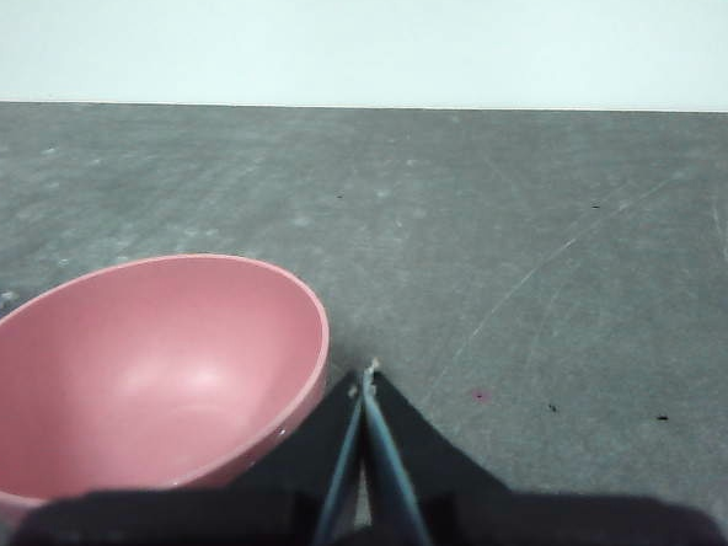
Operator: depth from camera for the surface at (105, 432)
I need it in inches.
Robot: approximately 10.3 in
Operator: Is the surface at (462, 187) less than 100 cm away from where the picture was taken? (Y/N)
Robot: Y
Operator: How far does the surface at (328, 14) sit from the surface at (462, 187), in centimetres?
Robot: approximately 34.2 cm
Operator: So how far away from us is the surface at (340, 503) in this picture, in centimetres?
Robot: approximately 9.4 cm
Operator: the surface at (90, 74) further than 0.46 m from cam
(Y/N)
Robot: Y
